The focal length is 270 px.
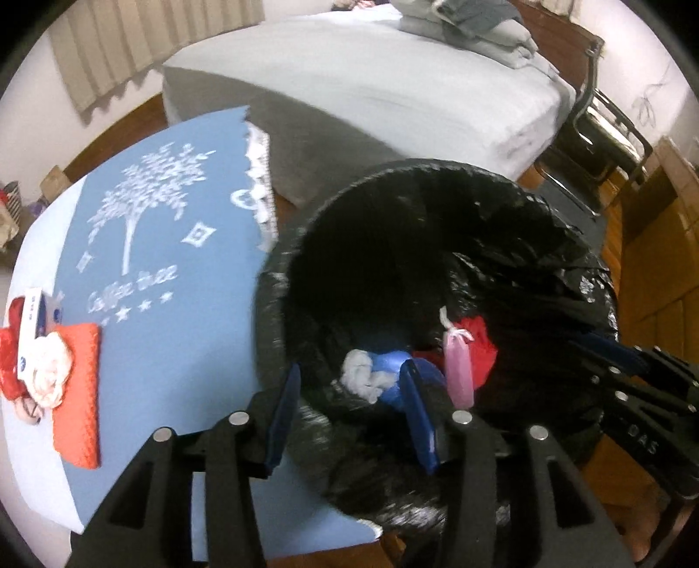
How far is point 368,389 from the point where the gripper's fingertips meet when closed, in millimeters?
187

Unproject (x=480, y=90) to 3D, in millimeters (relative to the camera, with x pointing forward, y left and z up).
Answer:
(484, -346, 547)

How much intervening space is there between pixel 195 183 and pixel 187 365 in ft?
0.67

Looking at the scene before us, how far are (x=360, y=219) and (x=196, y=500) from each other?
0.933ft

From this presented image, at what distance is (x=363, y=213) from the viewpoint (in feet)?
0.80

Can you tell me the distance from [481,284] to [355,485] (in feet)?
0.99

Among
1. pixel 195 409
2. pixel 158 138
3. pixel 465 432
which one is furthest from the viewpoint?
pixel 158 138

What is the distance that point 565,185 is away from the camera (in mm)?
1016

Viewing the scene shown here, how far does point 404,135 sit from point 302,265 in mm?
337

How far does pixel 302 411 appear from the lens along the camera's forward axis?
0.14 metres

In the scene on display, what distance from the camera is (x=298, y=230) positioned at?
0.667 feet

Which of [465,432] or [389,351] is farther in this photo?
[389,351]

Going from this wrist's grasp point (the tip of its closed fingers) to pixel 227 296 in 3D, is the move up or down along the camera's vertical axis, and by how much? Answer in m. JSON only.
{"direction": "up", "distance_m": 0.035}

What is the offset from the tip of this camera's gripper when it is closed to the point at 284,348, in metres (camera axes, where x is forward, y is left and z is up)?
(0.033, 0.040, 0.003)

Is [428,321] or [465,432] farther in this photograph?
[428,321]

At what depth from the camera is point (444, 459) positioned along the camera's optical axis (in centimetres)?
6.2

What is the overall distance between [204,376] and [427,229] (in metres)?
0.26

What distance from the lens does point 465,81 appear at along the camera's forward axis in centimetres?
50.1

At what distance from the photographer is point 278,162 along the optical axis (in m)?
0.71

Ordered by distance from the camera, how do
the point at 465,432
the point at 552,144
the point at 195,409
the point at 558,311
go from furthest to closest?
the point at 552,144 → the point at 558,311 → the point at 195,409 → the point at 465,432

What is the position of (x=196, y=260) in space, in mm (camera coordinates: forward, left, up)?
(212, 138, 34)

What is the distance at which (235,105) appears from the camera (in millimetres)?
640

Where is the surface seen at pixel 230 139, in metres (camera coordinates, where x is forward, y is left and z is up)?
(0.283, 0.156, 0.208)

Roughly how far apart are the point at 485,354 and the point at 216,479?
12.44 inches

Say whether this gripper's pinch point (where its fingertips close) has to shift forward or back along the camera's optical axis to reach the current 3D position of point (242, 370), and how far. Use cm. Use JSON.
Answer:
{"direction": "forward", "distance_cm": 4.9}

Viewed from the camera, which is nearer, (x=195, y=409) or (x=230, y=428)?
(x=230, y=428)

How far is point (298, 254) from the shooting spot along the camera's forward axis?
0.20m
